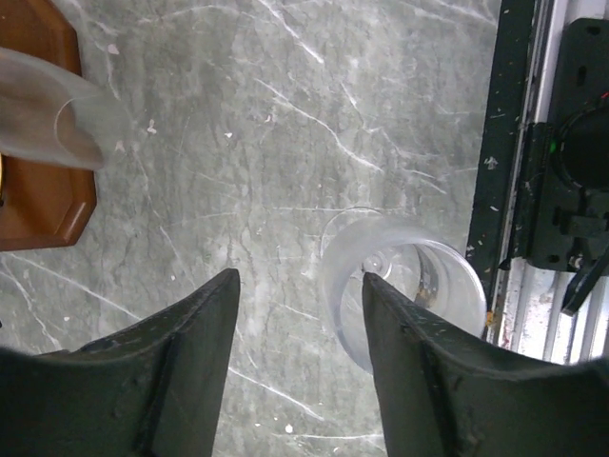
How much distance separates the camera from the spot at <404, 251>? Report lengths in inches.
12.5 inches

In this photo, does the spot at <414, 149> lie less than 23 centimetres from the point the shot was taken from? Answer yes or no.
no

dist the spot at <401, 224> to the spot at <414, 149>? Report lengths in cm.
6.4 centimetres

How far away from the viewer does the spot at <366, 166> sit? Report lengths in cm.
31.5 centimetres

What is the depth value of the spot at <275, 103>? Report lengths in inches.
12.3 inches

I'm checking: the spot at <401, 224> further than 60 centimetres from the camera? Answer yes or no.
no

